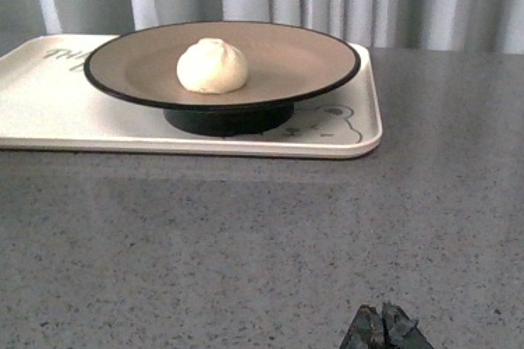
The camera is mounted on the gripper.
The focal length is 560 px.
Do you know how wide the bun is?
0.057 m
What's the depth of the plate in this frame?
0.510 m
